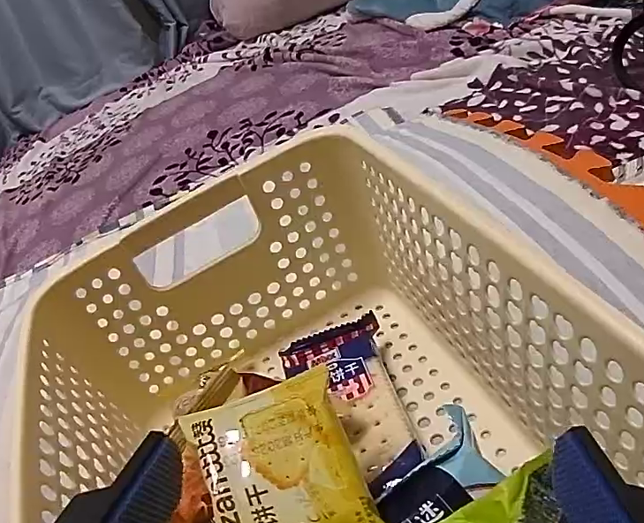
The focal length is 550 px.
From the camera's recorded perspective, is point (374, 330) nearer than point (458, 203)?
No

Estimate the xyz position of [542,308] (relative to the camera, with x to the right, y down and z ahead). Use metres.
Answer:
(0.068, 0.014, 0.159)

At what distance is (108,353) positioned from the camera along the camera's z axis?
0.937 ft

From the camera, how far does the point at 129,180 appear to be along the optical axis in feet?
2.894

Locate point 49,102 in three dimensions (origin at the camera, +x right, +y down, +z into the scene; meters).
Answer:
(-0.817, -0.479, 1.433)

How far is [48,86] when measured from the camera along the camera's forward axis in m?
1.419

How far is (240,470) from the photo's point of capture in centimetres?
16.4

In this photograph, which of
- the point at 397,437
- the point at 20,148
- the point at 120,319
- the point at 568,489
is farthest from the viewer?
the point at 20,148

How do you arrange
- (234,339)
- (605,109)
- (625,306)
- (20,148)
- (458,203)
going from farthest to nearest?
(20,148) → (605,109) → (234,339) → (625,306) → (458,203)

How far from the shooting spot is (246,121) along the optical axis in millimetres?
898

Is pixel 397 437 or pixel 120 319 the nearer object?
pixel 397 437

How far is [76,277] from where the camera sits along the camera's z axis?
266 mm

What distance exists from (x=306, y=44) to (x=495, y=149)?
847mm

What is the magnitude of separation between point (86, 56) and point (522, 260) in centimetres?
156.2

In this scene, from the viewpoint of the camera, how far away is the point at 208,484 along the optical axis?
0.162 meters

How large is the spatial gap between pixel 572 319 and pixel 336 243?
0.181 metres

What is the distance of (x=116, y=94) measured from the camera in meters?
1.377

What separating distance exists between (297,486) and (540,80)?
2.212 feet

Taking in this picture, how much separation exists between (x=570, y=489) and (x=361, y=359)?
0.166 m

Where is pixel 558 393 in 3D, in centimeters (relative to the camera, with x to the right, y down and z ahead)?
(7.8, 4.3, 16.3)

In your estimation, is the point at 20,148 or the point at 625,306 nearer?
the point at 625,306

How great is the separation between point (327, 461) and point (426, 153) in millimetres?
357

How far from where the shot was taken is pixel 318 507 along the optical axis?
0.503 feet
